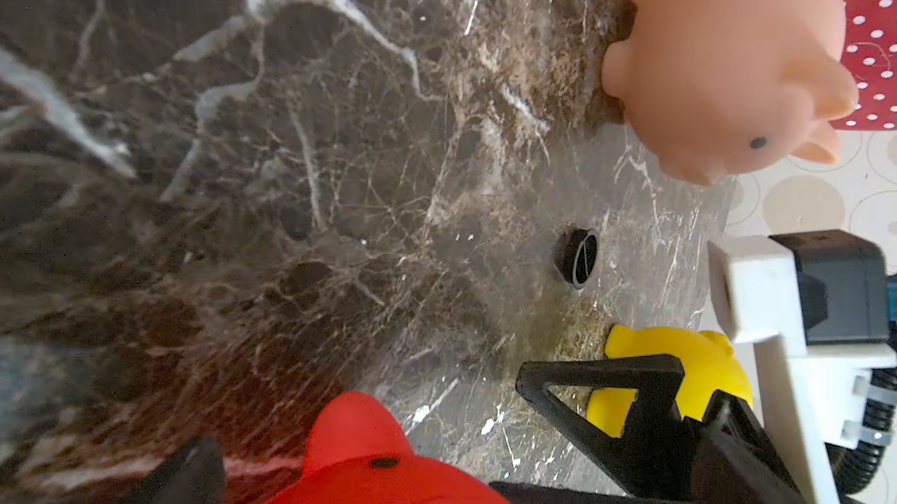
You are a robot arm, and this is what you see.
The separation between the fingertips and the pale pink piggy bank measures 205 mm.
